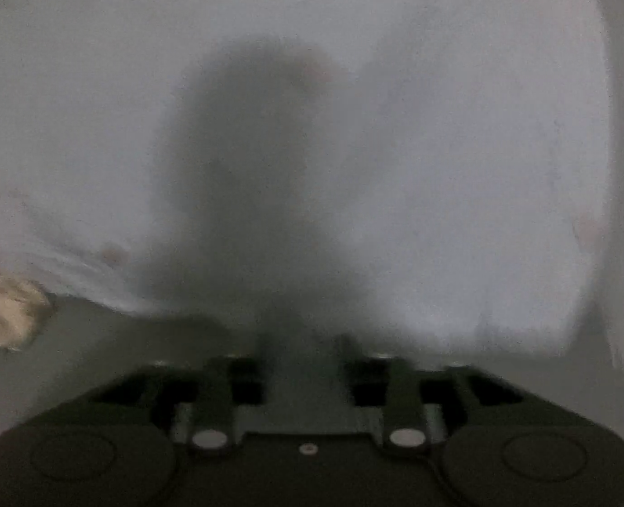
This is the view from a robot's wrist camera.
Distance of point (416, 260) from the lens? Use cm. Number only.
46.4
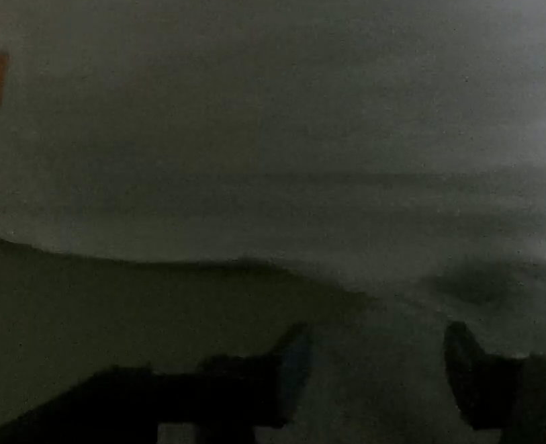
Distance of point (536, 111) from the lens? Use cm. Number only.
17.8
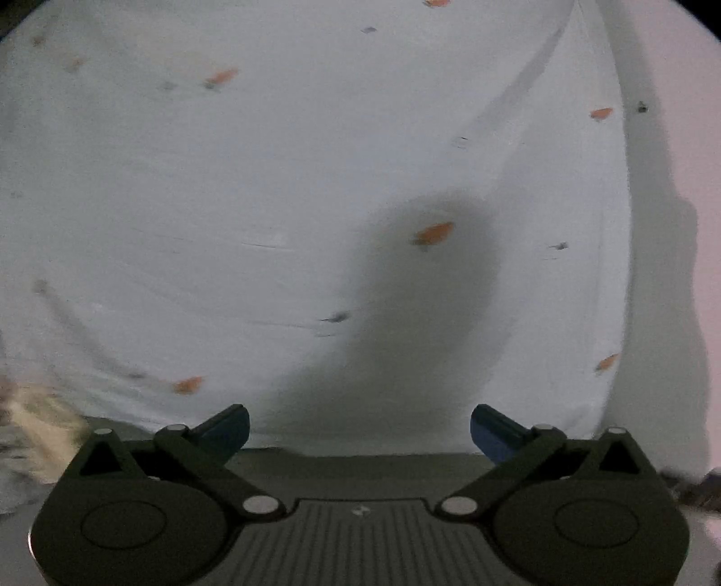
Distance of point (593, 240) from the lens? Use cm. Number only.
52.5
